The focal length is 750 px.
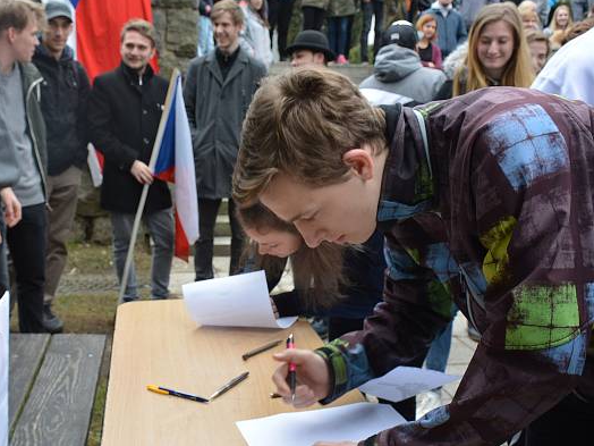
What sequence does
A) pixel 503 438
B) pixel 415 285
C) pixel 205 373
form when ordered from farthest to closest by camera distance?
pixel 205 373 > pixel 415 285 > pixel 503 438

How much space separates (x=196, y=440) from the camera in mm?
1437

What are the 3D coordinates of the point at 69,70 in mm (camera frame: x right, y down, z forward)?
(-1407, -941, 4556)

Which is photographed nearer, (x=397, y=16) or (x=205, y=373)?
(x=205, y=373)

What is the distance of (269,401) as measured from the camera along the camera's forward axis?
163cm

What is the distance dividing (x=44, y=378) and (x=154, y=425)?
0.83m

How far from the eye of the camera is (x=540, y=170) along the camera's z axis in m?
0.98

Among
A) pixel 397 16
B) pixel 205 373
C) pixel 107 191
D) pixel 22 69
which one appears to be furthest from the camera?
pixel 397 16

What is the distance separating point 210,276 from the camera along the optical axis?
4.65 meters

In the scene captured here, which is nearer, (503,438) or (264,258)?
(503,438)

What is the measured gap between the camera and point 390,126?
1176 millimetres

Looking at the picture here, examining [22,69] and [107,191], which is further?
[107,191]

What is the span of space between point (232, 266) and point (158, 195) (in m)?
0.71

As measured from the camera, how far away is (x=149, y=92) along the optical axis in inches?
174

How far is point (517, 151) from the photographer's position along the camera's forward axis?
38.9 inches

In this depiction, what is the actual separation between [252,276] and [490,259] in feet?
3.42

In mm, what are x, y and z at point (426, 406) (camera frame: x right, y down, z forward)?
(579, 823, 3392)

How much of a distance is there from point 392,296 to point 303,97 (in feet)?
1.79

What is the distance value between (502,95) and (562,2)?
10.7m

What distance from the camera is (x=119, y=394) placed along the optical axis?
1624 millimetres

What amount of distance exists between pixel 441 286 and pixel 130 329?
0.94m

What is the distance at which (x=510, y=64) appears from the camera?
373cm

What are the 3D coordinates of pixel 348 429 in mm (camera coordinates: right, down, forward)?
(100, 405, 1476)
